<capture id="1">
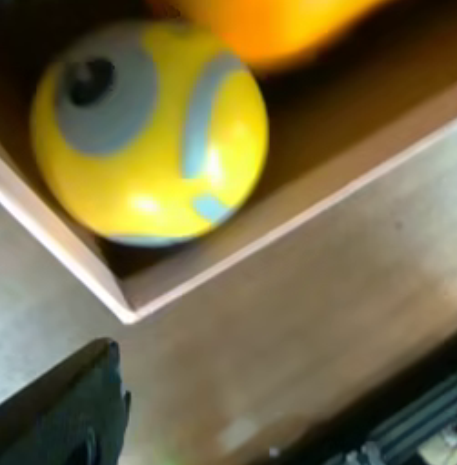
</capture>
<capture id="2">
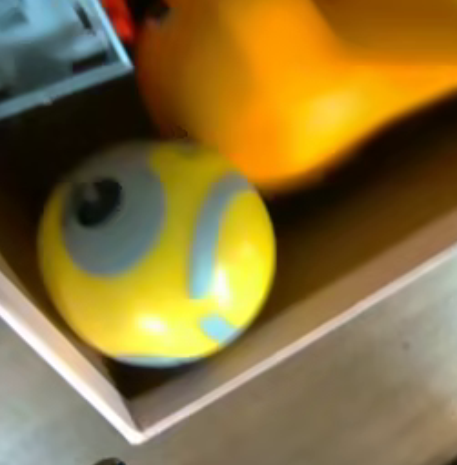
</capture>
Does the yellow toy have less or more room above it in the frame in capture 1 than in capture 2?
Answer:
Less
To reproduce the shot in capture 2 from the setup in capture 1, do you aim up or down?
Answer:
Up
